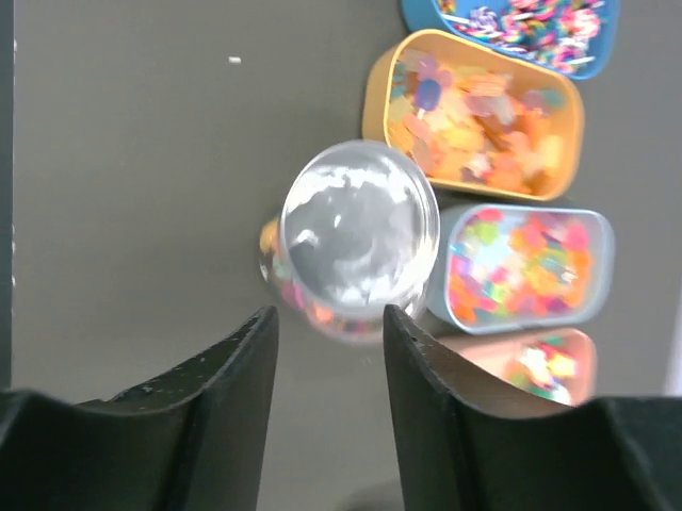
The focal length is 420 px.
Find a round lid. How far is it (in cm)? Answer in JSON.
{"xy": [358, 224], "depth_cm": 21.0}
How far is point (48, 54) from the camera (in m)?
0.233
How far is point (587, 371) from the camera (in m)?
0.404
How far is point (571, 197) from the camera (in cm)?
41.7
